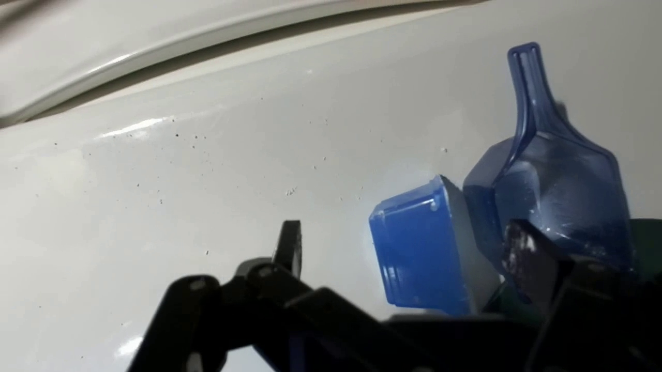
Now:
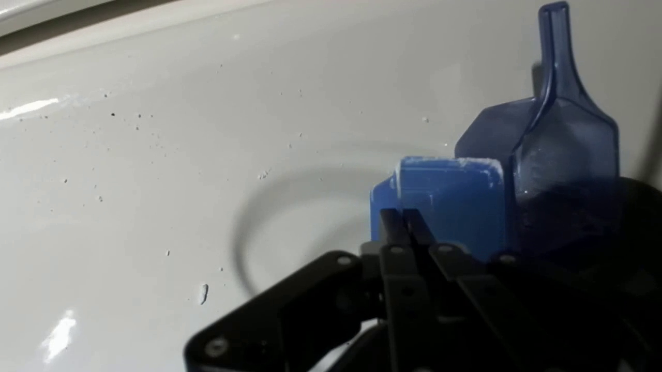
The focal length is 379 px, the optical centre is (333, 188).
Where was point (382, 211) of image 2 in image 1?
moved
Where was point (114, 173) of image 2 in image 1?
[172, 182]
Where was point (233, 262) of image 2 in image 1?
hidden
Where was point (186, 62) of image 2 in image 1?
[235, 96]
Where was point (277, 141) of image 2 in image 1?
[304, 163]
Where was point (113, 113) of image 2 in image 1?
[177, 134]
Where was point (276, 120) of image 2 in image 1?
[304, 145]
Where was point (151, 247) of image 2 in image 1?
[194, 246]
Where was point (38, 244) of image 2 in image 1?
[112, 234]
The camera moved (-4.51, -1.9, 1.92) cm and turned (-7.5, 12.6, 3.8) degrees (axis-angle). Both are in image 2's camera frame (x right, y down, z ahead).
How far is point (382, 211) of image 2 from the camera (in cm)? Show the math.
In image 1: it moved, so can't triangulate
Estimated depth ≈ 16.6 cm
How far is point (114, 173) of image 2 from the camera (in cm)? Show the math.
In image 1: (172, 182)
Lens distortion: small
With the camera's turn undone = (172, 182) rotated by (7.5, -12.6, -3.8) degrees = (57, 143)
Shift in x = 57 - 114 = -57 px
Pixels from centre = 57 - 333 = -276 px
Depth = (focal length × move right - pixels from centre × move ahead) / shift = (379 × (-4.51) - (-276) × 1.92) / (-57) = (-1709.29 - (-529.92)) / (-57) = -1179.37 / (-57) = 20.7 cm
